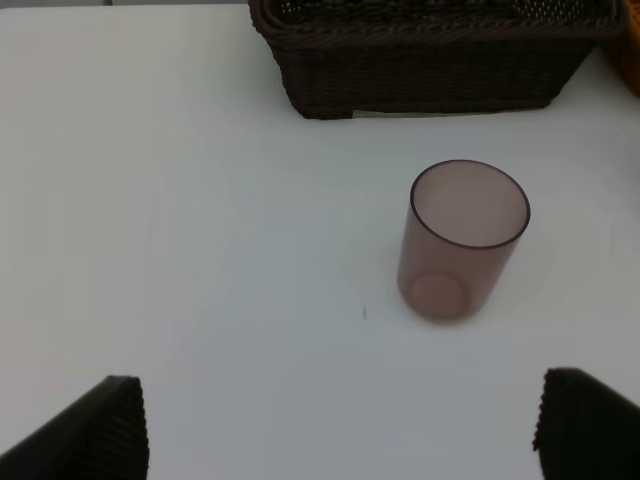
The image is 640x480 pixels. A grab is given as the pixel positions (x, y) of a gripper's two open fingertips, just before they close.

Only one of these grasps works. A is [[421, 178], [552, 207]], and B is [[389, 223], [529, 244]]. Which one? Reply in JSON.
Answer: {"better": "B", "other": "slips"}

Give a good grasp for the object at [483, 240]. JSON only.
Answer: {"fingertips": [[388, 209], [533, 257]]}

